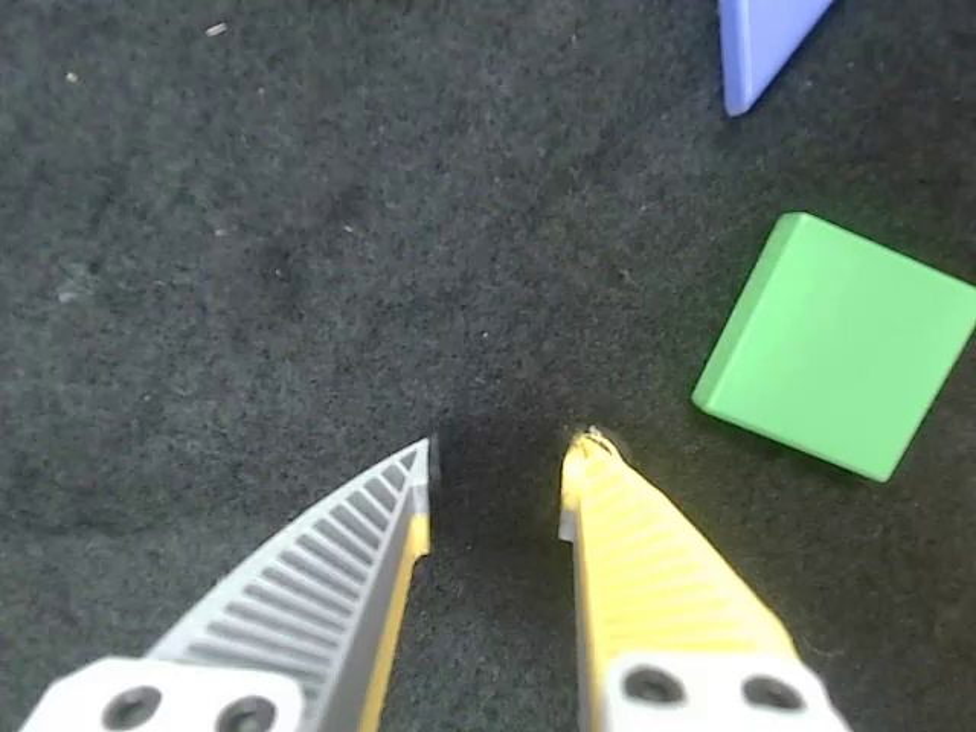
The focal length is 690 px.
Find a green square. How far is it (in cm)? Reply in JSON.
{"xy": [837, 348], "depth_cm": 12.6}
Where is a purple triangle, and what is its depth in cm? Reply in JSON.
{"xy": [770, 37], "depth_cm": 11.8}
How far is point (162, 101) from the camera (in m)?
0.132
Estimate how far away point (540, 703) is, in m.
0.154
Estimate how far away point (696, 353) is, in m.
0.136
